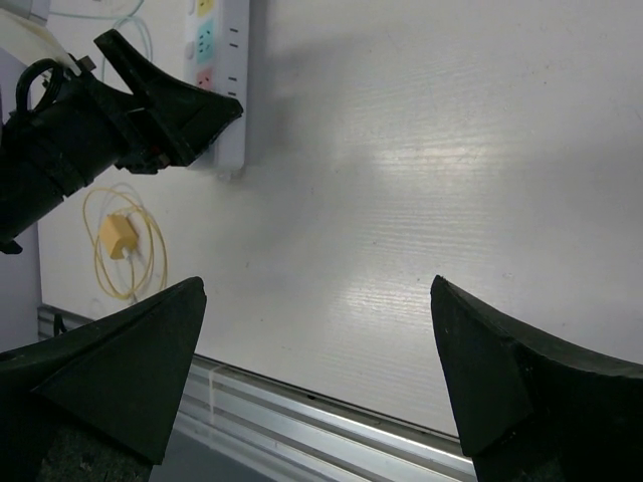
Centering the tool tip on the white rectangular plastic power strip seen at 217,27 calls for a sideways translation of 3.9 in to the left.
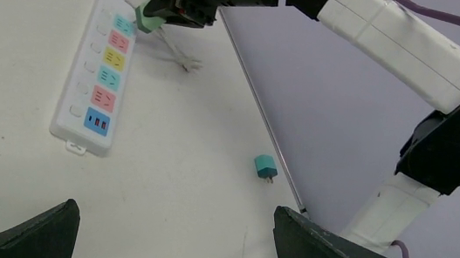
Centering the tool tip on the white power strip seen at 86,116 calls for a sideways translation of 5.3 in to the left.
